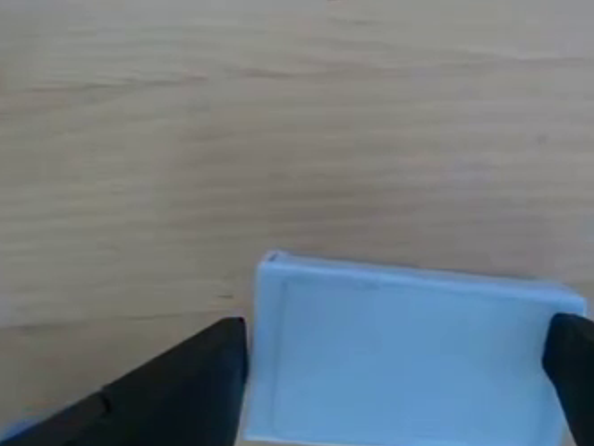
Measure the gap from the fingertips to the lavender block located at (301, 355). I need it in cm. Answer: 2.0 centimetres.
